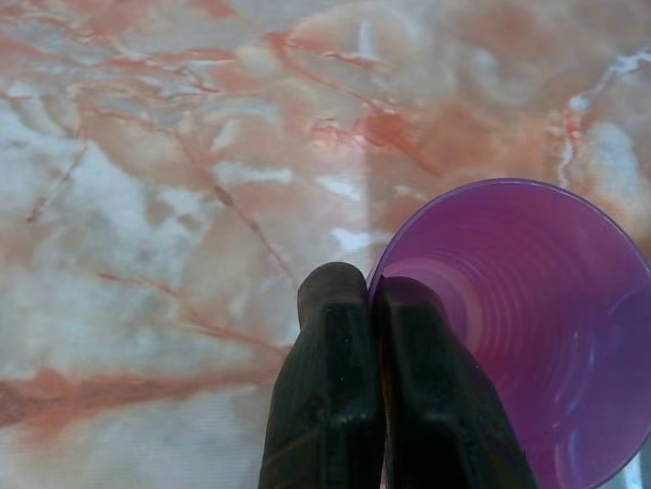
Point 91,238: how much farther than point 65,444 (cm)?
2.9 cm
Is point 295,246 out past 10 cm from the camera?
yes
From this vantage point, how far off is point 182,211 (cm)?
18.9 cm
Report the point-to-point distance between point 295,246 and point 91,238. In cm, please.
8.8 cm
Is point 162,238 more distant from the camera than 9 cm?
yes
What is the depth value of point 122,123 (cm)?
20.2 cm
